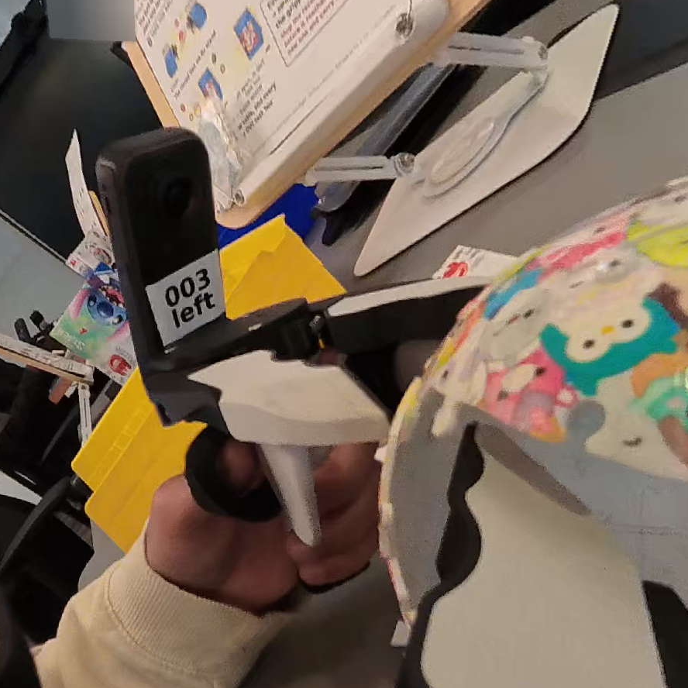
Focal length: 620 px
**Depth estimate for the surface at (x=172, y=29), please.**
That's 0.555 m.

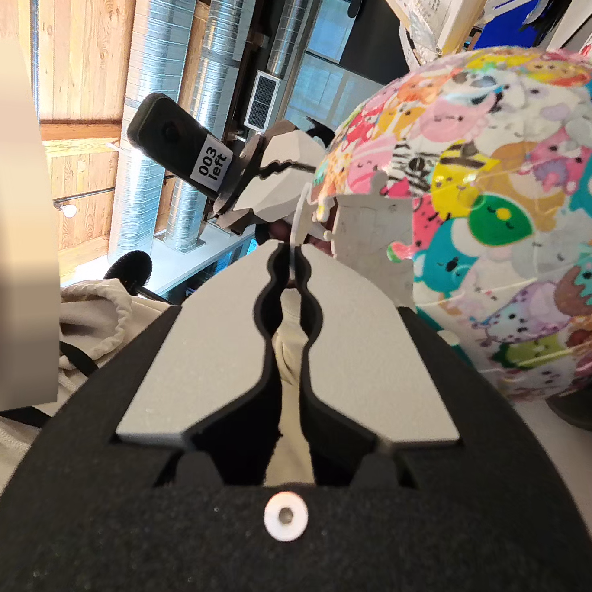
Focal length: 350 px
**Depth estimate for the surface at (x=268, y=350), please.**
That's 0.081 m.

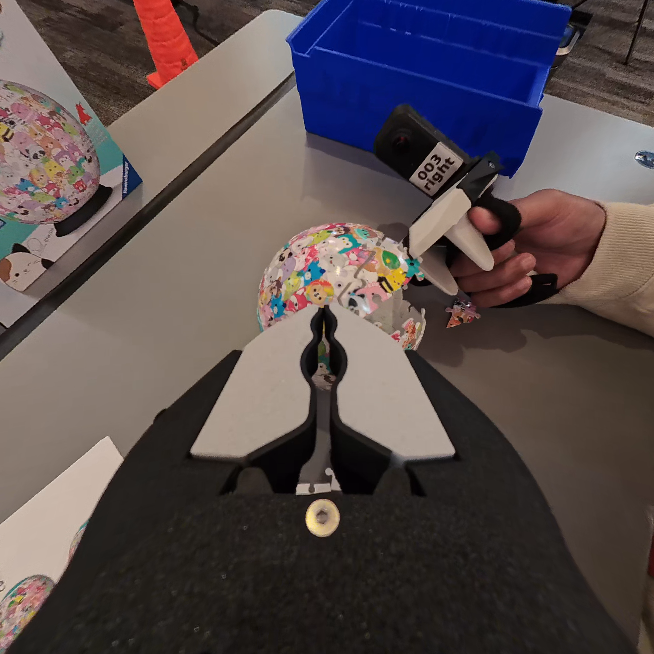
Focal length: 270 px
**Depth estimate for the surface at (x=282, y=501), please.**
That's 0.051 m.

